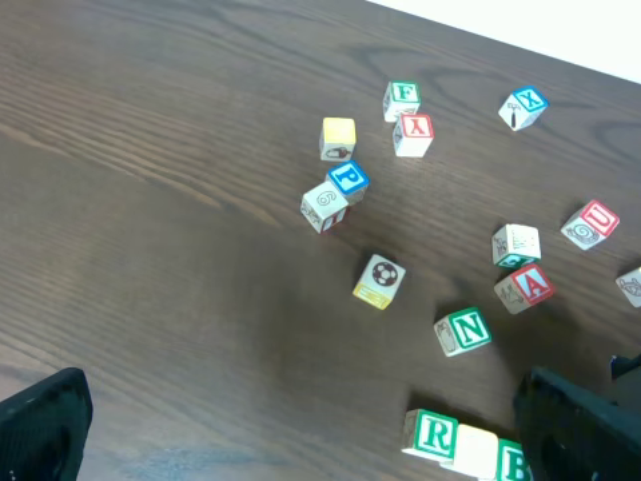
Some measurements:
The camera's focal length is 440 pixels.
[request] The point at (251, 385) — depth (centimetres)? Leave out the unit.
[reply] 34
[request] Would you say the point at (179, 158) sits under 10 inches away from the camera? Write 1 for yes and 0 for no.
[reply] 0
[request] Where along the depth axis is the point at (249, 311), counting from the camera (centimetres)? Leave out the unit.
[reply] 36
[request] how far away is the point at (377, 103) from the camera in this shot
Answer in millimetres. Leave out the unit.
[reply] 481
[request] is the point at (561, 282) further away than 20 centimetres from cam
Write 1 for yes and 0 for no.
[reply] 1
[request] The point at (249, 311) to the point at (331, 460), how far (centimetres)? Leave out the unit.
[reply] 13
